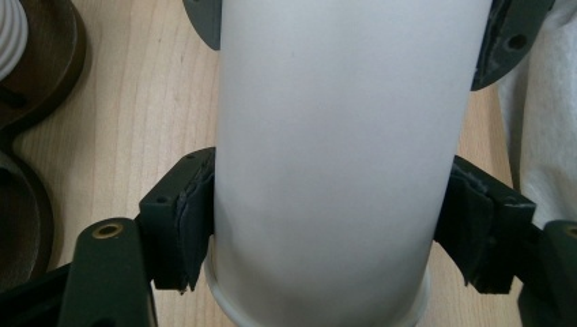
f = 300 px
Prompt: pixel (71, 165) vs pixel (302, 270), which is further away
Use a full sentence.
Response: Between pixel (71, 165) and pixel (302, 270), the one lying at greater depth is pixel (71, 165).

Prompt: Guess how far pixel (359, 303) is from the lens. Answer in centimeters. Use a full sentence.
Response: Along the camera's viewing axis, pixel (359, 303) is 6.1 centimetres out.

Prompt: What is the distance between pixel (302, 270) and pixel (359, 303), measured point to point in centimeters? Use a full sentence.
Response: The distance of pixel (302, 270) from pixel (359, 303) is about 1.4 centimetres.

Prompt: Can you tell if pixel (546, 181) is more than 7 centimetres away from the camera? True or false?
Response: True

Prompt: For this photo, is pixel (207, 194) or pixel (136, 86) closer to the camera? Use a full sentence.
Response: From the camera's viewpoint, the closer of pixel (207, 194) and pixel (136, 86) is pixel (207, 194).

